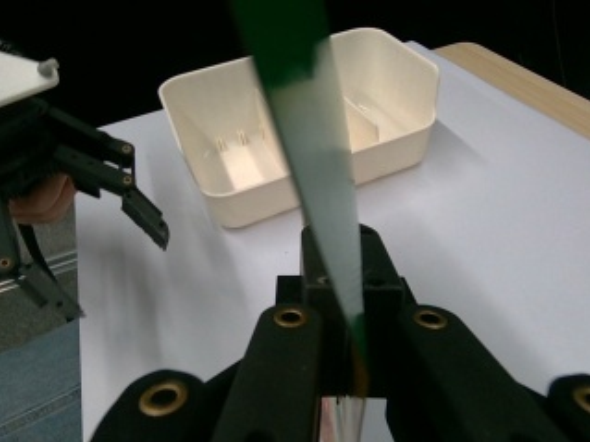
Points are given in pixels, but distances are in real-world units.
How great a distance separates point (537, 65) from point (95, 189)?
1485mm

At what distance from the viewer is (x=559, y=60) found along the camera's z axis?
126.5cm

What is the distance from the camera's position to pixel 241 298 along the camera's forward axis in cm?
31.5

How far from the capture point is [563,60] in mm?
1265

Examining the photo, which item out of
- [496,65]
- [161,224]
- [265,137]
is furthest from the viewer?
[496,65]

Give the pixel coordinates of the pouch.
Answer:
[311,139]

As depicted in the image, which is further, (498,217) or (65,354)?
(65,354)

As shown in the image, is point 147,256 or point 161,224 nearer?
point 161,224

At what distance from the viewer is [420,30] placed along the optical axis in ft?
4.155

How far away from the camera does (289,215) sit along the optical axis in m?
0.373

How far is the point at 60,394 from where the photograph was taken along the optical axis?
0.395 m

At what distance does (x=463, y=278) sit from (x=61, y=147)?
29.2cm

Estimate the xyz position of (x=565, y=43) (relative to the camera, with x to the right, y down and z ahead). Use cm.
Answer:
(83.9, -55.2, 123.9)

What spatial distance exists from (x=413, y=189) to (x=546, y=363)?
0.592ft

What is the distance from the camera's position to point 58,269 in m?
1.240

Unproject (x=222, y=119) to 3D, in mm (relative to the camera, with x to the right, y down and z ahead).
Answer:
(-77, -109, 429)

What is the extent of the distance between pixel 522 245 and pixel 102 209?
38.8 centimetres

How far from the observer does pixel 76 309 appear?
22.1 centimetres
